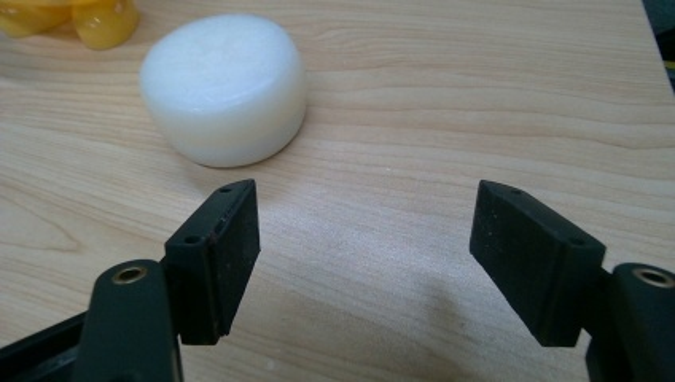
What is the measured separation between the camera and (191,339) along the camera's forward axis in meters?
0.068

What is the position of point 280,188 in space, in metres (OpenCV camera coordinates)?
(-0.023, -0.001, 0.144)

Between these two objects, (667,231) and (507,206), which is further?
(667,231)

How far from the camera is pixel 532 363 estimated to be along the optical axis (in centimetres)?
10.6

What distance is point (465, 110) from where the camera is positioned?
0.539 ft

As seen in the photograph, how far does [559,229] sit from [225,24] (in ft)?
0.462

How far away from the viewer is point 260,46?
5.30 inches

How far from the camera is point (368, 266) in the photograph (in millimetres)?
124

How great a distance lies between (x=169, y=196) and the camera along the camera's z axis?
144 millimetres

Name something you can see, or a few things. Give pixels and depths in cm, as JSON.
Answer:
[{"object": "white puck", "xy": [223, 88], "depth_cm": 12.4}, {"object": "orange bowl", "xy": [105, 23], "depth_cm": 19.5}]

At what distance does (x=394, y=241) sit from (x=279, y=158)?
0.062 metres

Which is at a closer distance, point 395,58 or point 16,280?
point 16,280

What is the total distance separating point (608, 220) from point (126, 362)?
15.7 cm

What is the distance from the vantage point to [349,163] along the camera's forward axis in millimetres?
150

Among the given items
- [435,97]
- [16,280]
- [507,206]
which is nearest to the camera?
[507,206]

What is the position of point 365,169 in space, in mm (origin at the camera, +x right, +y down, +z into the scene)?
(12, -9, 148)

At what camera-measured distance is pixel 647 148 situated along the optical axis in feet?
0.485

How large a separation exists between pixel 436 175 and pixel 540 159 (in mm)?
46
